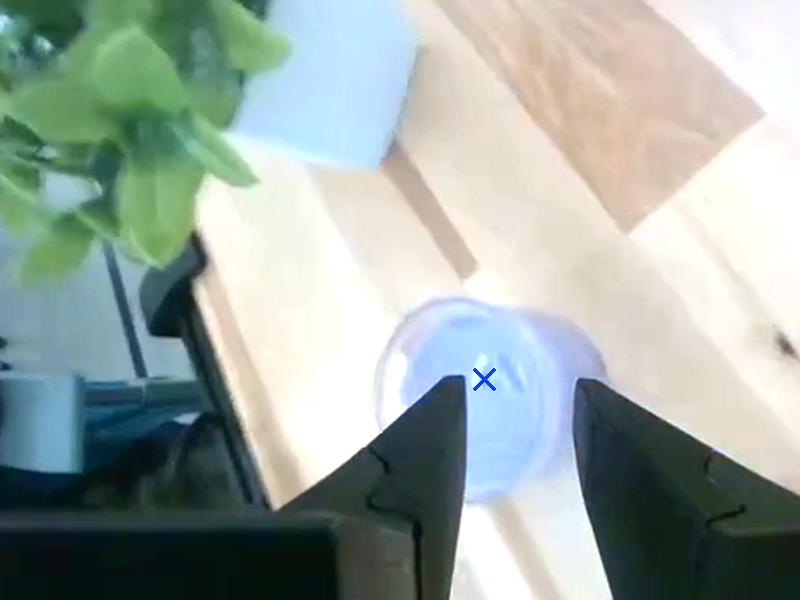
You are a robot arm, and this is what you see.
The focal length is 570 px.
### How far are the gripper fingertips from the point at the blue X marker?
Approximately 3.1 cm.

